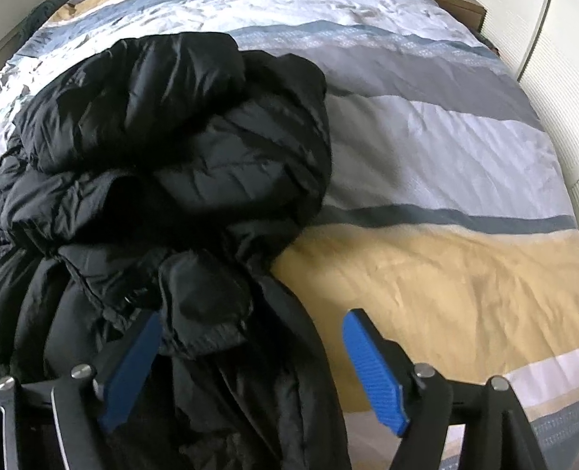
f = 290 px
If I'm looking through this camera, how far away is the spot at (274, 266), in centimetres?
Approximately 26.9 cm.
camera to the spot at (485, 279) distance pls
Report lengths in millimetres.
About 257 mm.
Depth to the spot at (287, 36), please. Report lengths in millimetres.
Somewhere near 460 mm.
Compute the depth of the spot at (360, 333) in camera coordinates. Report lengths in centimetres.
Roughly 10.1 cm from the viewpoint.
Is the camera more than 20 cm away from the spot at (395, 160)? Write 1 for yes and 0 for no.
1
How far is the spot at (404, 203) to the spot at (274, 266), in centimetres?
It's about 15.3 cm.
